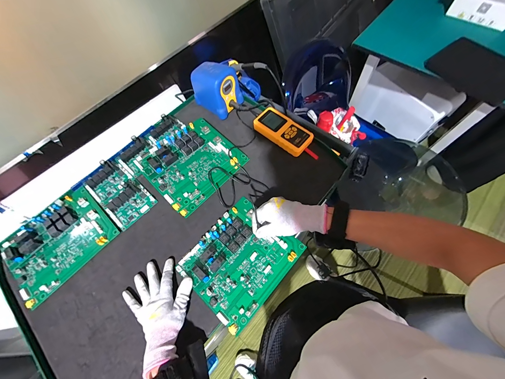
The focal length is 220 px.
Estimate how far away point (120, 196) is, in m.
0.507
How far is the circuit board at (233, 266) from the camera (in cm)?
43.1
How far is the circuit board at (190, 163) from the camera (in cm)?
52.2
